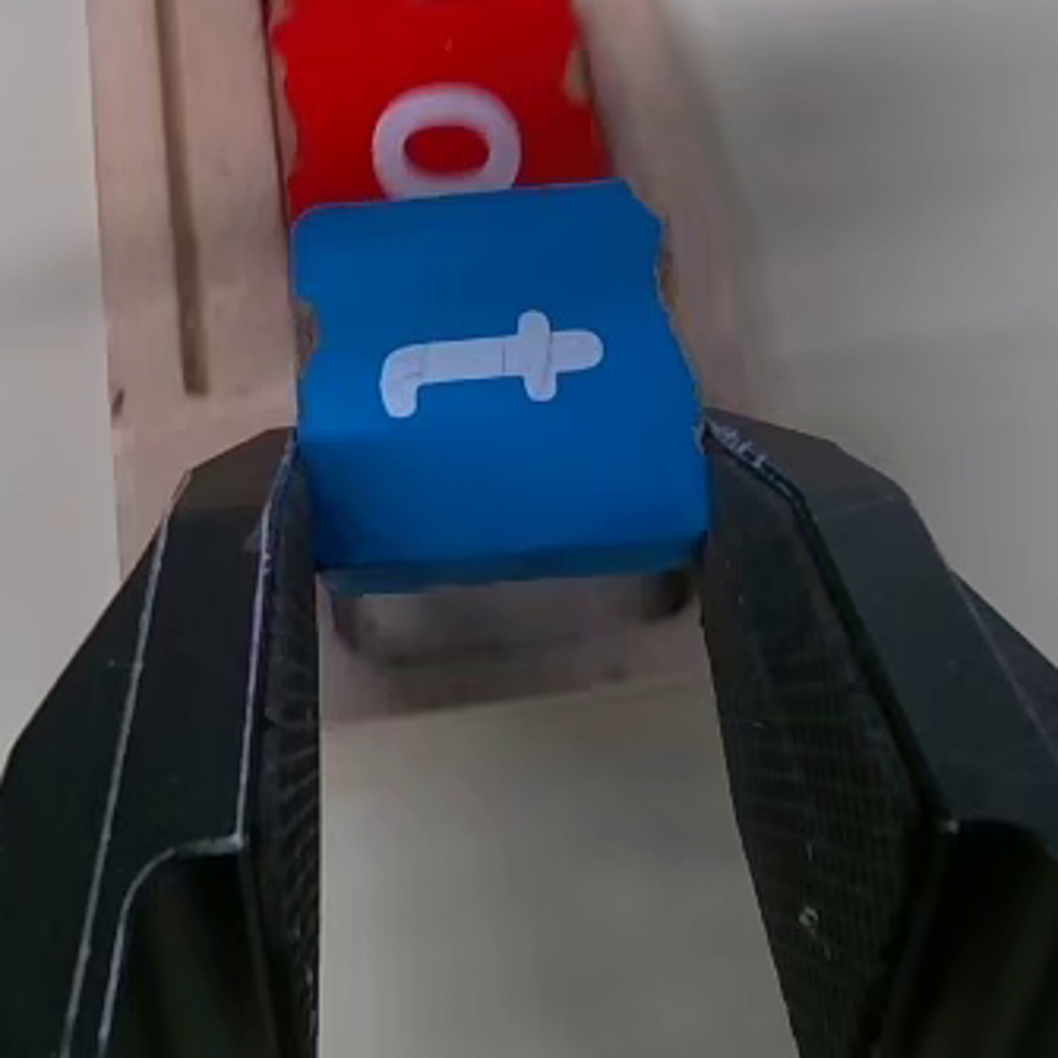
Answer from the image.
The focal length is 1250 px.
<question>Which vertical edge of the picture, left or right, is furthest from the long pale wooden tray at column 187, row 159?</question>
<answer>right</answer>
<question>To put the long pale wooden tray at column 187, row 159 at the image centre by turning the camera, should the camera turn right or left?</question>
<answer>left</answer>
